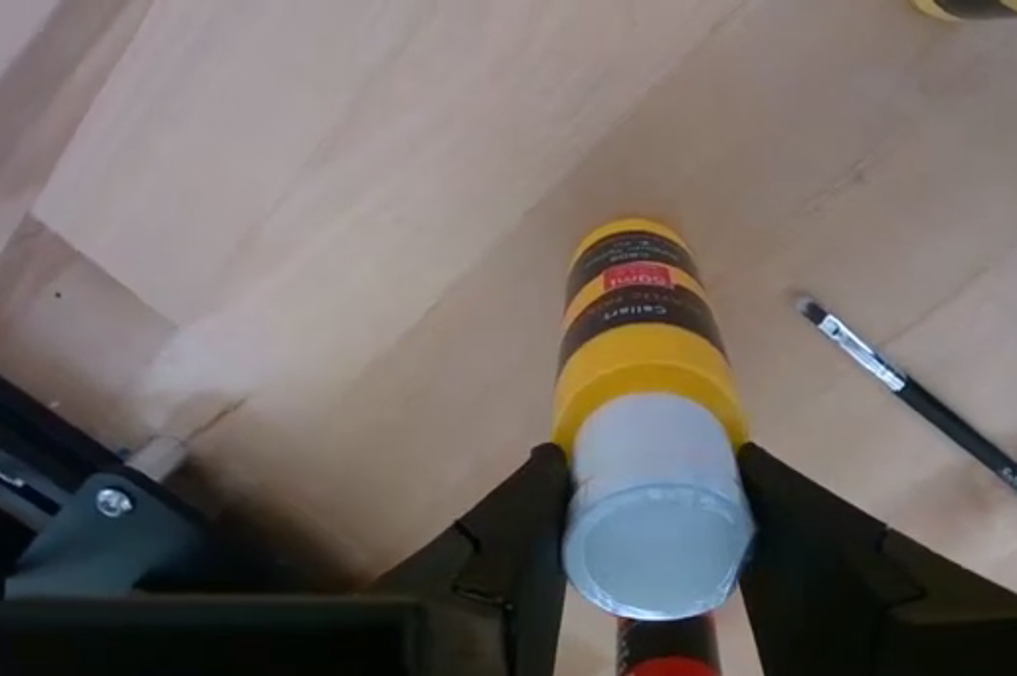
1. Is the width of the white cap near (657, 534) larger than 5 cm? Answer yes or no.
No
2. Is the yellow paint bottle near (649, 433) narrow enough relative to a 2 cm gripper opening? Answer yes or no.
No
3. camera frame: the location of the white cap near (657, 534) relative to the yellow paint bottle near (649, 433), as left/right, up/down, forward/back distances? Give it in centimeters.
right by 0.1, down by 1.3 and back by 0.6
